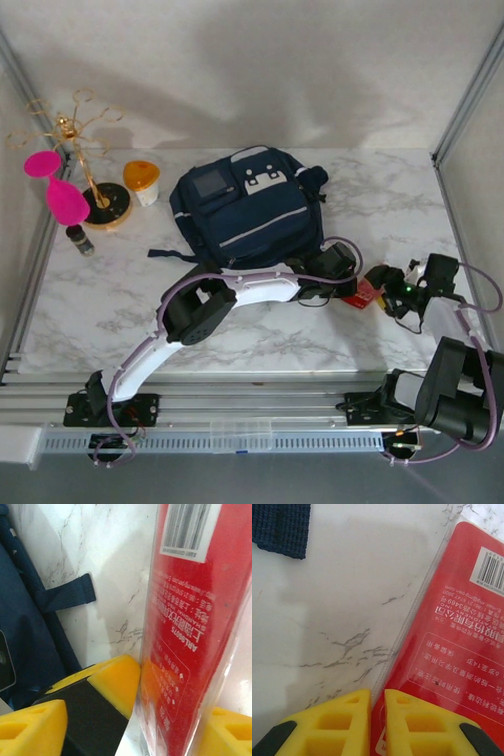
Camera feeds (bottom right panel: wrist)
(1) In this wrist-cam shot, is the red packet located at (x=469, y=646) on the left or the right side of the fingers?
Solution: right
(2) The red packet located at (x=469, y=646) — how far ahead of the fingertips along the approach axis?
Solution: 19 millimetres
